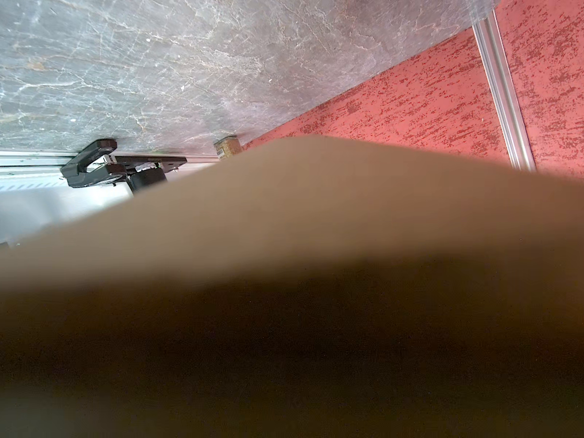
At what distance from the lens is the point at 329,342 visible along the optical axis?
0.256ft

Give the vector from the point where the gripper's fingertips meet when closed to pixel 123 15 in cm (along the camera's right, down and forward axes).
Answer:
(-13.4, -19.7, 10.3)

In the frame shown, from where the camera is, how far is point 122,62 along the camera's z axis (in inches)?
9.59

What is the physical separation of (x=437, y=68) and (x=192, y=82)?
609 mm

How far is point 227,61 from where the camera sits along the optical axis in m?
0.308

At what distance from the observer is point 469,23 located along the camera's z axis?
1.630 feet

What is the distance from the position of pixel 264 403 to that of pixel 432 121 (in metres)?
0.745

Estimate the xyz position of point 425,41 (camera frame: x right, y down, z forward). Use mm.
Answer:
(287, -354, 507)

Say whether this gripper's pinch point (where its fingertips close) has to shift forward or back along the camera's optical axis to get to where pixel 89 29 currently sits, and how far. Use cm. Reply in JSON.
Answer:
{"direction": "forward", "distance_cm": 10.5}

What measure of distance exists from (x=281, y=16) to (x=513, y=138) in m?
0.644

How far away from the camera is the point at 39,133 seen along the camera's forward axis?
30.0cm

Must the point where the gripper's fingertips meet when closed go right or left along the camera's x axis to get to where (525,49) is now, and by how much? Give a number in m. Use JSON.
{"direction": "right", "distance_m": 0.476}

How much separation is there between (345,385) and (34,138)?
416 mm

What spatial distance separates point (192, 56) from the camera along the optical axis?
27.4 cm

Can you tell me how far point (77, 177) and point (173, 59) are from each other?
0.880 ft

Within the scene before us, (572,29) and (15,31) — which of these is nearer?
(15,31)

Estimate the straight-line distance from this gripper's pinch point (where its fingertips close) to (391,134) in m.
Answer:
0.692

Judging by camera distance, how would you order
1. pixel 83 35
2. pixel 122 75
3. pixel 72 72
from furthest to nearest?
pixel 122 75
pixel 72 72
pixel 83 35

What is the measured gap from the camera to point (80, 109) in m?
0.287

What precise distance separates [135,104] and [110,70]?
75mm

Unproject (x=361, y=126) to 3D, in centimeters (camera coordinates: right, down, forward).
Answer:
(19.9, -24.6, 68.7)

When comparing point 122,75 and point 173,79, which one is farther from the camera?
point 173,79

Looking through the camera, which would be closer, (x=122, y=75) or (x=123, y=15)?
(x=123, y=15)

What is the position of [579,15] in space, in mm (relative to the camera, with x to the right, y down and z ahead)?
(442, -291, 349)

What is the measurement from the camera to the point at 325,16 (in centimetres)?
29.5

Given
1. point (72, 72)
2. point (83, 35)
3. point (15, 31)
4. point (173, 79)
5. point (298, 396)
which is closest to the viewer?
point (298, 396)

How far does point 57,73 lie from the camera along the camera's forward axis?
0.746 ft
